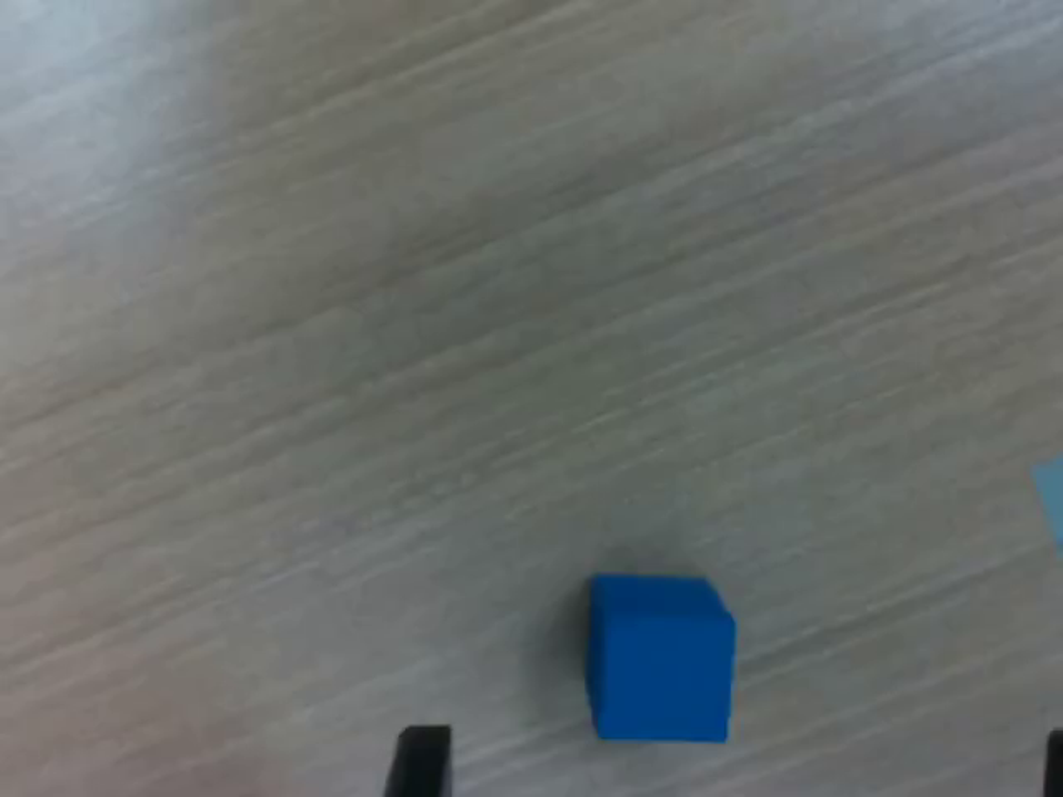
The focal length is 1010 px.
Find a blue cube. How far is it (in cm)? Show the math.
Pixel: (663, 656)
Edges: (657, 741), (664, 577)
Size in the image = √((664 - 657)² + (741 - 577)²) = 164 px
Real size ≈ 3.3 cm
Distance from the camera = focal length × real size / size in the image = 1010 × 3.3 / 164 = 20.3 cm
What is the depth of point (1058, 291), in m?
0.21
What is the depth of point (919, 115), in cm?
20.6
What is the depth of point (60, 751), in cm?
22.0
